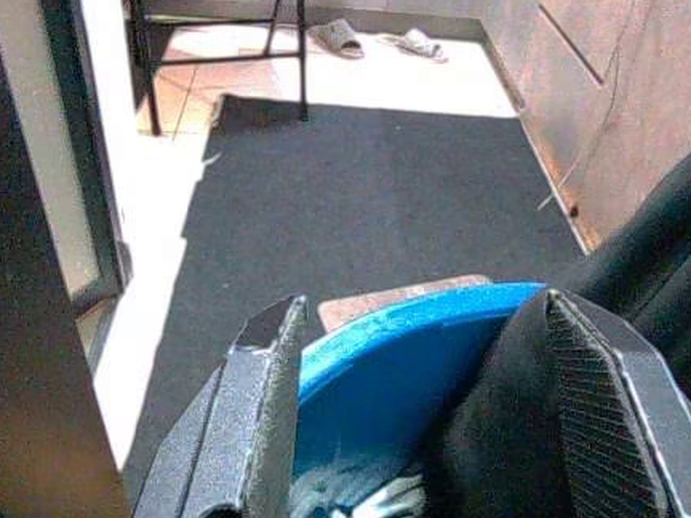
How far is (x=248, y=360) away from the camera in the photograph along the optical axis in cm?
8.8

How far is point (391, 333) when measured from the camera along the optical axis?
26.7cm

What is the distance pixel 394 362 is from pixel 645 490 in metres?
0.205

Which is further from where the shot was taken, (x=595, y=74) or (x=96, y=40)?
(x=595, y=74)

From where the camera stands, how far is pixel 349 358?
257mm

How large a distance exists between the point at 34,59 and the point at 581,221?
1047mm

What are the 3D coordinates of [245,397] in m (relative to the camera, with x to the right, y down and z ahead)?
(-0.013, 0.017, 0.082)

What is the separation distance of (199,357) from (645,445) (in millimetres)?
1004

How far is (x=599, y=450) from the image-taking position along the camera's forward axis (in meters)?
0.085

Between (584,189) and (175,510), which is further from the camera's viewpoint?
(584,189)

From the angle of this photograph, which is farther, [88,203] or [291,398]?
[88,203]

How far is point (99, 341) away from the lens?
1035 mm

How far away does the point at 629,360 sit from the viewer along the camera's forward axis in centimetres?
8.6

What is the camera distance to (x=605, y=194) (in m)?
1.265

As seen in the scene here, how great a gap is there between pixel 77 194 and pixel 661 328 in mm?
941

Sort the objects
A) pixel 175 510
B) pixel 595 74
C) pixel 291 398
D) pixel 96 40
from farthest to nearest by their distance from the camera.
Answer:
pixel 595 74 → pixel 96 40 → pixel 291 398 → pixel 175 510

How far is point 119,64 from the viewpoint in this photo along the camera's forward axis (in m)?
1.051

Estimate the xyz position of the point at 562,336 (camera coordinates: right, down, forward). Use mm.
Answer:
(34, 12, 104)

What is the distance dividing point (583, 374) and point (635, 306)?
0.405ft

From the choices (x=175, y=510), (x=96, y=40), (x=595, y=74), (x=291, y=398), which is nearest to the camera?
(x=175, y=510)

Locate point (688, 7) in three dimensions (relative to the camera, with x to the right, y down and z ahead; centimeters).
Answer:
(55.8, -41.0, 104.5)

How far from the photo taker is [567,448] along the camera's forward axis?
0.099 meters

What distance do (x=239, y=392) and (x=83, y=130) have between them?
0.954m
